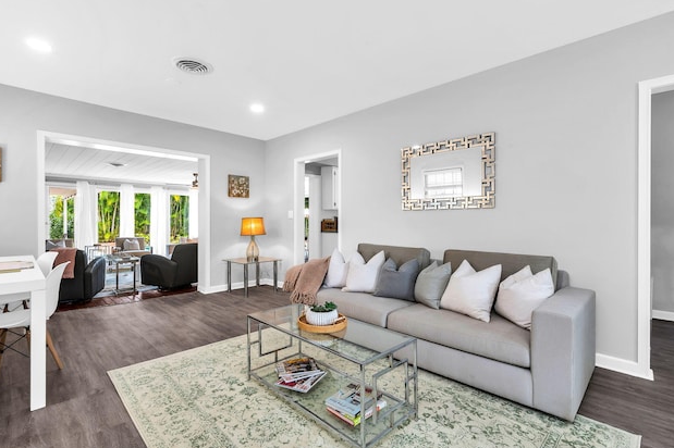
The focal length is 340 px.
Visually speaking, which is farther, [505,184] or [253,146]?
[253,146]

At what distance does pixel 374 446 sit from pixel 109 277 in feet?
24.2

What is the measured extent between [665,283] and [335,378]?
13.1 feet

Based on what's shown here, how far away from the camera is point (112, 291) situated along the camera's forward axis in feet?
17.8

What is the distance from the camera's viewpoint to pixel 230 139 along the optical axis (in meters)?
5.44

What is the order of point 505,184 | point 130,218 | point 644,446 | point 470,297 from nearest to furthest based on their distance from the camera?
point 644,446 → point 470,297 → point 505,184 → point 130,218

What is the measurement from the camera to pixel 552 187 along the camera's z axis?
109 inches

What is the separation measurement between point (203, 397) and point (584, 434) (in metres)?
2.22

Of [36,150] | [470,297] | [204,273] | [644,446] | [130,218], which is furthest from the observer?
[130,218]

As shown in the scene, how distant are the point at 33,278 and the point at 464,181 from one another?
3.44m

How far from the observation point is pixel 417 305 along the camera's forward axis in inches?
113

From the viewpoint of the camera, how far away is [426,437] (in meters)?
1.75

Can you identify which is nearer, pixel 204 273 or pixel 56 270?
pixel 56 270

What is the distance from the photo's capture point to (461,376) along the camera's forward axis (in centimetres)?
227

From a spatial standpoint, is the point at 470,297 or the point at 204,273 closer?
the point at 470,297

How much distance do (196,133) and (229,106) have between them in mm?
1207

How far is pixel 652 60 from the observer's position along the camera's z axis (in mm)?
2359

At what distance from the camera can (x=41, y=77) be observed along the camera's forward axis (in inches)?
132

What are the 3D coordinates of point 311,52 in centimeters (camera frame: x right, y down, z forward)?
(-21, -146, 287)

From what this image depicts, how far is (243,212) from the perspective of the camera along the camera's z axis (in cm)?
562

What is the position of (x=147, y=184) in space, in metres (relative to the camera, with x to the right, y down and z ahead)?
(-5.64, -1.18, 10.02)

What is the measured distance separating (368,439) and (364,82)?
310 cm

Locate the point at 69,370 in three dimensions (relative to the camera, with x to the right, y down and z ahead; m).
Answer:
(-2.05, 1.12, 2.58)
